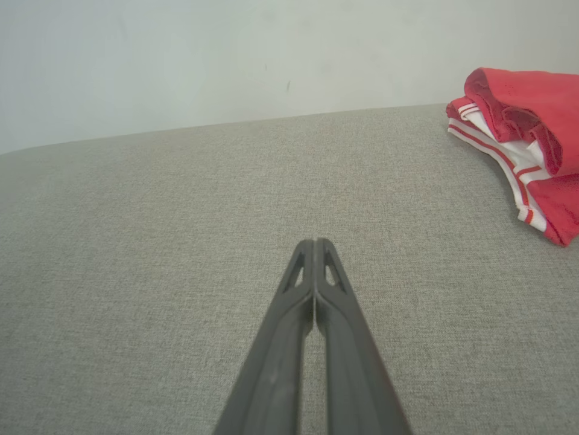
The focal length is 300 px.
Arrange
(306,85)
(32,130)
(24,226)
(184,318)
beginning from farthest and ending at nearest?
1. (32,130)
2. (306,85)
3. (24,226)
4. (184,318)

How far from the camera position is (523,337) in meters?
0.131

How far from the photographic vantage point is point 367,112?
381 mm

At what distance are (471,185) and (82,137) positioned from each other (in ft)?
2.452

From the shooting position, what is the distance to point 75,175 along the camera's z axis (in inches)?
13.95

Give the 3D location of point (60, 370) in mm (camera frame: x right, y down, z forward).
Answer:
(-129, 86, 172)

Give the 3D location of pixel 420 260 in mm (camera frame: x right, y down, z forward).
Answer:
(82, 27, 176)

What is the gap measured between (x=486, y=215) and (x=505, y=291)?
0.206ft

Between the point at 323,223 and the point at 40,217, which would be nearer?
the point at 323,223

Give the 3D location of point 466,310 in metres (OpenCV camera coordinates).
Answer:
(0.095, 0.050, 0.147)

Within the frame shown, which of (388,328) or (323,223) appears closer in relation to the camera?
(388,328)

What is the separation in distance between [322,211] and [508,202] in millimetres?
137

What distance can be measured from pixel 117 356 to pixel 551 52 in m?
0.680

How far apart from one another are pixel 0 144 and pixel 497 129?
95.3 cm

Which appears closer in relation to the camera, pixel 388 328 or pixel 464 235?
pixel 388 328

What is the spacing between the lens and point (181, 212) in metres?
0.257

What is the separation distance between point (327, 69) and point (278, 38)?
9.1 cm

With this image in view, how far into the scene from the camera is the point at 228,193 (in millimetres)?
266

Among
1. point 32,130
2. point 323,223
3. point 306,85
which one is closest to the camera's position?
point 323,223

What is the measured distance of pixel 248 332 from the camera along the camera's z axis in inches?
6.45

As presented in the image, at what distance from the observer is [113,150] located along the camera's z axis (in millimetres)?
399

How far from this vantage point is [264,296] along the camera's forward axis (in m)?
0.179

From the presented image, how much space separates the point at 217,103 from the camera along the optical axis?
0.590 m
